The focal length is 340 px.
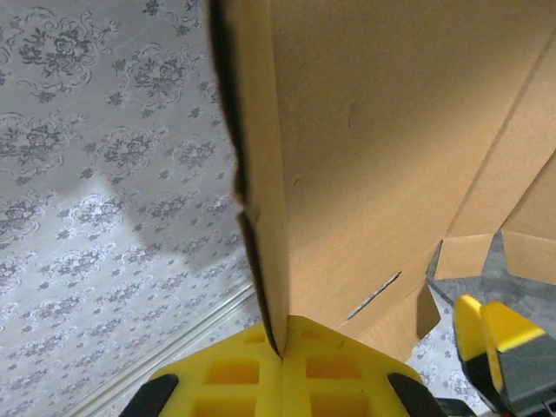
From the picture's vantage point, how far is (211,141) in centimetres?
42.2

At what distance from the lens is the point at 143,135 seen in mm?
359

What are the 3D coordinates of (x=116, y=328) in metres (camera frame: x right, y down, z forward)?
(-0.280, 0.207, 0.580)

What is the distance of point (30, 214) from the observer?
341 millimetres

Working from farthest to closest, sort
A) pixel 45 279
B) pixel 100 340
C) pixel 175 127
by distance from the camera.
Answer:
pixel 100 340, pixel 45 279, pixel 175 127

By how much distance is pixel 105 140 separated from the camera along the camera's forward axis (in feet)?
1.105

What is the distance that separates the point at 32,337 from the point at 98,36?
422 millimetres

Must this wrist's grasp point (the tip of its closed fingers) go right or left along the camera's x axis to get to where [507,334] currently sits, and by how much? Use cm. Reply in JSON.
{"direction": "right", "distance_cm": 17.1}

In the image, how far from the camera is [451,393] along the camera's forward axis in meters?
0.639

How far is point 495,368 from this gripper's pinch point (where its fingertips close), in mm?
244

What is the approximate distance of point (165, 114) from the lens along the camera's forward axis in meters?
0.358

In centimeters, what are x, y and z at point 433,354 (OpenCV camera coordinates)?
(31.0, 29.3, 67.9)

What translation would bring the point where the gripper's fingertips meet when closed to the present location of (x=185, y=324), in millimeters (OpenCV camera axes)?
(-203, 214, 635)

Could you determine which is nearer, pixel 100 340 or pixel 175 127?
pixel 175 127

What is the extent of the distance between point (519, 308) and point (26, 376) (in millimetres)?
779

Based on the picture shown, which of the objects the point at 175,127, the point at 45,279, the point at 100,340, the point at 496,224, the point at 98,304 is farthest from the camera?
the point at 100,340

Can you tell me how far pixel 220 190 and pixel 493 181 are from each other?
13.90 inches

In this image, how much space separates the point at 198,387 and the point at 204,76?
1.139 ft

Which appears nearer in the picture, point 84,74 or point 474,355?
point 84,74

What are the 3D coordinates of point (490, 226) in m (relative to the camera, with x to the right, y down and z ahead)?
(0.169, 0.014, 0.270)

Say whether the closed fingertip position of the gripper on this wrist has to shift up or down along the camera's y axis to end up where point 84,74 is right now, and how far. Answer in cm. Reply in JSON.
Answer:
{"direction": "up", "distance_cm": 15.0}

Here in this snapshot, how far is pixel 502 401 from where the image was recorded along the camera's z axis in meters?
0.251

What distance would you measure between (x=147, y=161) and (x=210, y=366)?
35.4 cm

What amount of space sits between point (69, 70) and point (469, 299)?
418mm

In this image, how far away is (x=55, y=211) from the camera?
0.356 metres

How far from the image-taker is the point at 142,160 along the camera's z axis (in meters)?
0.379

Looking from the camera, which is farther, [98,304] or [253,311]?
[253,311]
